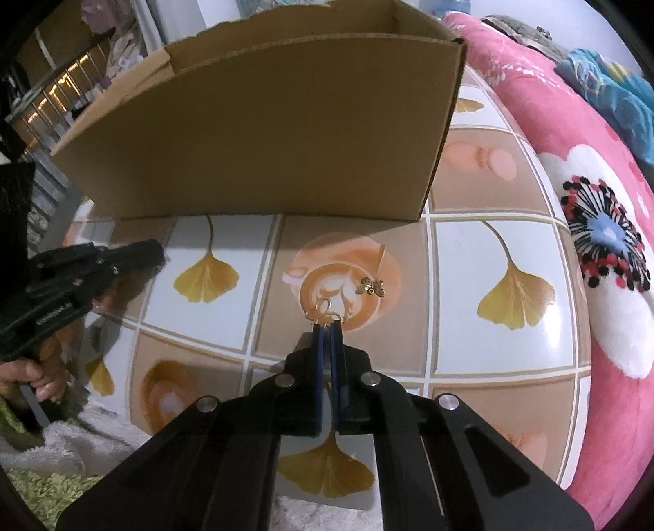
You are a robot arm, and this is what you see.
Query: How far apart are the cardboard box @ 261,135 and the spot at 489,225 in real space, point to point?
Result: Roughly 14.0 cm
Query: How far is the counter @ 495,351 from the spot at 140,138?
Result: Roughly 22.2 cm
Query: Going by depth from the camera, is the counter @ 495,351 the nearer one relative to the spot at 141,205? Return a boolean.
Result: True
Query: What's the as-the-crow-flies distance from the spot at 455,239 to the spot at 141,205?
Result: Roughly 24.1 cm
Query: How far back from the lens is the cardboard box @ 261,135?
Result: Roughly 9.9 cm
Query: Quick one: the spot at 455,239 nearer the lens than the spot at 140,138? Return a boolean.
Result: False
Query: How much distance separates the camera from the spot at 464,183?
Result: Roughly 14.9 cm
